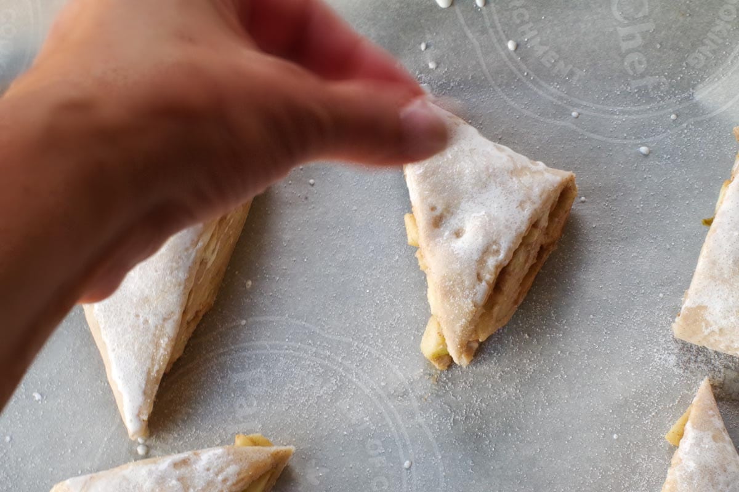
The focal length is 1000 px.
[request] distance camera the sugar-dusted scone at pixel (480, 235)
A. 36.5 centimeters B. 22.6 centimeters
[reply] A. 36.5 centimeters
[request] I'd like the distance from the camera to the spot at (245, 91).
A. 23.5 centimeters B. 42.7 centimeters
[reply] A. 23.5 centimeters
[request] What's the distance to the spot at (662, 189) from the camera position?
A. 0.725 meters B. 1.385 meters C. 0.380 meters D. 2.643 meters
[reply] C. 0.380 meters
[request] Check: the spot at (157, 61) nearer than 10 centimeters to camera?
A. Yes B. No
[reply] B. No
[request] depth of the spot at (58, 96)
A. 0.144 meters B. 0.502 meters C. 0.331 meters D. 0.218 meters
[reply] D. 0.218 meters
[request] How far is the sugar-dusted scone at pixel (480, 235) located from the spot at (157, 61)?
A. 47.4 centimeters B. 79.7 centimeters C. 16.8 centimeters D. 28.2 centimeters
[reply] C. 16.8 centimeters
